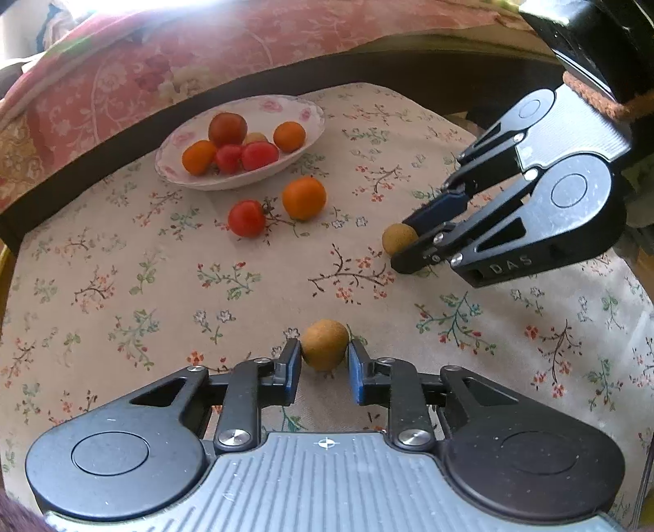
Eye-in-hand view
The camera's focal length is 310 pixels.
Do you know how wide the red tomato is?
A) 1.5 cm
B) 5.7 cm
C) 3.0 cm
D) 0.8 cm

C)

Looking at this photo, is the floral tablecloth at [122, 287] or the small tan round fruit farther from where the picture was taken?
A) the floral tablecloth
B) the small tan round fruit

A)

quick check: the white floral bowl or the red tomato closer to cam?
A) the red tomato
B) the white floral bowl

A)

